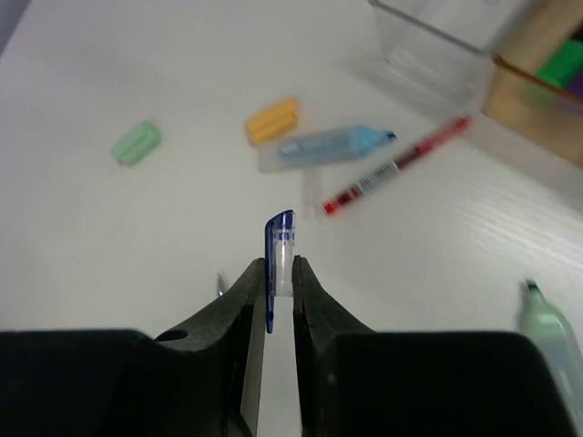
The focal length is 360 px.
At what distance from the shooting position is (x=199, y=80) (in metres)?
0.32

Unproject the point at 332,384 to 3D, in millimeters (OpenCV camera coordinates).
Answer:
(4, 16, 35)

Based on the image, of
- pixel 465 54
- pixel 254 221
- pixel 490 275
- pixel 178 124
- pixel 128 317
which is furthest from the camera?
pixel 178 124

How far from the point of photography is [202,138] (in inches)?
12.16

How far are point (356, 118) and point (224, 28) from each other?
0.521 ft

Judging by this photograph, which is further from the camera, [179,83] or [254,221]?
[179,83]

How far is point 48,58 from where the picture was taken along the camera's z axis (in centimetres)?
39.9

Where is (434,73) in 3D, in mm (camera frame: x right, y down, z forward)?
(95, -100, 242)

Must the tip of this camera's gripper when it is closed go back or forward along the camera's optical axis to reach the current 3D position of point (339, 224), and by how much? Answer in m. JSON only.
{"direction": "forward", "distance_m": 0.107}

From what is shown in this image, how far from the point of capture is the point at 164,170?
31.6cm

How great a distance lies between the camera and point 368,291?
0.24 m

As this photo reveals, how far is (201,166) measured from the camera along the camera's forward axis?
11.97 inches

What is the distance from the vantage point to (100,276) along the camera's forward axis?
31.7 cm

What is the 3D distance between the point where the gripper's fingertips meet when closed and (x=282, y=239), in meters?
0.01

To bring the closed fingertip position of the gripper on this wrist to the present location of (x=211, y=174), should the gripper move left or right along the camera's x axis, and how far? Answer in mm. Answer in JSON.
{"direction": "left", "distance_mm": 62}

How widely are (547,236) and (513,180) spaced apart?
0.04 metres

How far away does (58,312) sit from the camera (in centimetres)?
32.5

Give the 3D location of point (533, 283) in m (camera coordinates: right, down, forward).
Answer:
(0.142, 0.037, 0.211)

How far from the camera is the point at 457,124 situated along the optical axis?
23.8 cm

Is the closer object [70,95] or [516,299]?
[516,299]

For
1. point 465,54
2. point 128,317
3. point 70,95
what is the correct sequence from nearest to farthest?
point 465,54
point 128,317
point 70,95

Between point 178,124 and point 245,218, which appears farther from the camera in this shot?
point 178,124

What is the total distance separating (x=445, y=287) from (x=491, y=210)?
0.06 meters

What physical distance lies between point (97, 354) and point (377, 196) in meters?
0.23

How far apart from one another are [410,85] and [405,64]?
0.02 meters

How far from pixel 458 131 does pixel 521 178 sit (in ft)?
0.16

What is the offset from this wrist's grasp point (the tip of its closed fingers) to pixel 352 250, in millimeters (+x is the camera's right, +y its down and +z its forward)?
(47, 1, 101)
